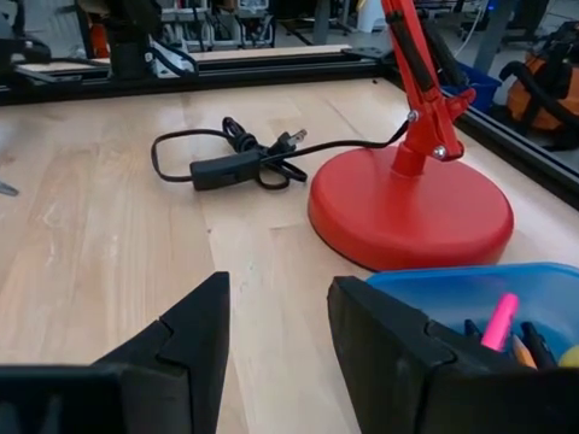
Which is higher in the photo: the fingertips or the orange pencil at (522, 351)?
The fingertips are higher in the photo.
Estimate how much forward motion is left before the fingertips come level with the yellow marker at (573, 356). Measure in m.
It's 0.065 m.
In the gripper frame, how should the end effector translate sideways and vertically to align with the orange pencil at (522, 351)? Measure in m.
The alignment correction needed for the orange pencil at (522, 351) in the gripper's own frame is 0.139 m to the right and 0.082 m down.
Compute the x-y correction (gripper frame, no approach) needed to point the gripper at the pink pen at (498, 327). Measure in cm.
The in-plane displacement from the gripper axis to the pink pen at (498, 327) amounts to 12.5 cm to the right and 6.9 cm down.
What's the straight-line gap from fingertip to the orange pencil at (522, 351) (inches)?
Close to 6.9 in.
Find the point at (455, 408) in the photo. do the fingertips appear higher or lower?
In the photo, the fingertips appear higher than the point at (455, 408).
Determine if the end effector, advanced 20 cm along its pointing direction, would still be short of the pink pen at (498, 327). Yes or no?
no
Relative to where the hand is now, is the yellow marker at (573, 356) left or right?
Right, that's it.
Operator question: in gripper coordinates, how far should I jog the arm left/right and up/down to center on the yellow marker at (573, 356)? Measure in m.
Shift 0.160 m to the right and 0.080 m down.
